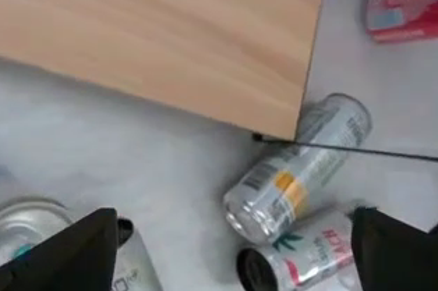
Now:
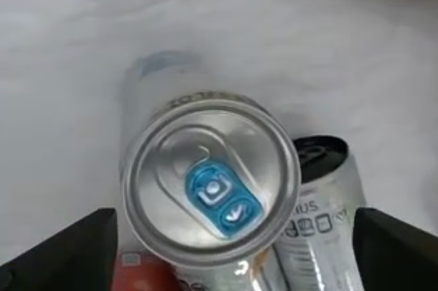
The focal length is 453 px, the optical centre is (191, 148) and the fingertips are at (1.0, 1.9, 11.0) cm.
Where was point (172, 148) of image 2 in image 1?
[0, 240]
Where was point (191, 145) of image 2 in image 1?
[14, 236]
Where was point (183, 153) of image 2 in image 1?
[9, 243]
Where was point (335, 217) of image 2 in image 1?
[129, 280]
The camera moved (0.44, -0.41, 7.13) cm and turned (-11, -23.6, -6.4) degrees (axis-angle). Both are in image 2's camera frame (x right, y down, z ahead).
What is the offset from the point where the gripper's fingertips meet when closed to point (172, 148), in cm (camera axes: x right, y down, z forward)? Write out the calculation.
Match in image 1: (0, 240)
Lens distortion: too large to triangulate
Estimated depth ≈ 14.2 cm
Right of the camera = (x - centre x) × depth / focal length = (172 - 191) × 14.2 / 453 = -0.6 cm
Down from the camera = (y - centre y) × depth / focal length = (148 - 148) × 14.2 / 453 = 0.0 cm
Offset = (right, down, depth) - fingertips = (-0.6, 0.0, 14.2) - (1.0, 1.9, 11.0) = (-1.6, -1.9, 3.2) cm
Between the fingers? no
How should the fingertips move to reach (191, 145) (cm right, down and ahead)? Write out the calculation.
Match in image 1: (14, 236)
Lens distortion: small, but there's too little parallax to triangulate reliably
Estimated depth ≈ 14.3 cm
Right of the camera = (x - centre x) × depth / focal length = (191 - 191) × 14.3 / 453 = 0.0 cm
Down from the camera = (y - centre y) × depth / focal length = (145 - 148) × 14.3 / 453 = -0.1 cm
Offset = (right, down, depth) - fingertips = (0.0, -0.1, 14.3) - (1.0, 1.9, 11.0) = (-1.0, -2.0, 3.3) cm
Between the fingers? no
